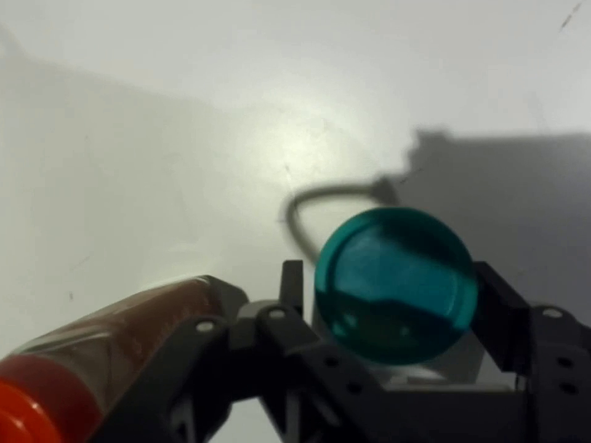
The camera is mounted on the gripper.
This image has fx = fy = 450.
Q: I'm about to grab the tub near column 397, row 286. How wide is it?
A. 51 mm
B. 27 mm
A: A
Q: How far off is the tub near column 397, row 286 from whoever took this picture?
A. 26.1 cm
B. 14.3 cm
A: B
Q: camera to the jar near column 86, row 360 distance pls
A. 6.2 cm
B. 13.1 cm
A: B
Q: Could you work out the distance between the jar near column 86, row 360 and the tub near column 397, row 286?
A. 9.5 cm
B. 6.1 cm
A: A
